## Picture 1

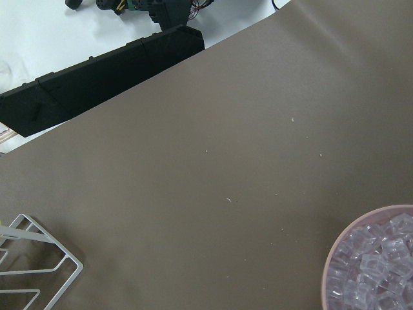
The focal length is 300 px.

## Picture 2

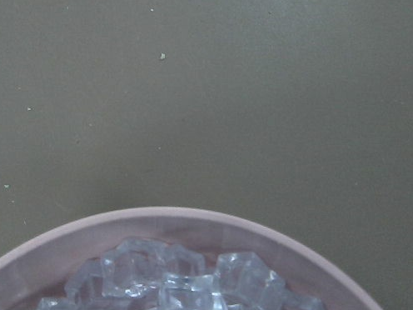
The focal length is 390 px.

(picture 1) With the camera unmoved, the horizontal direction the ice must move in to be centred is left.
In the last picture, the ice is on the left.
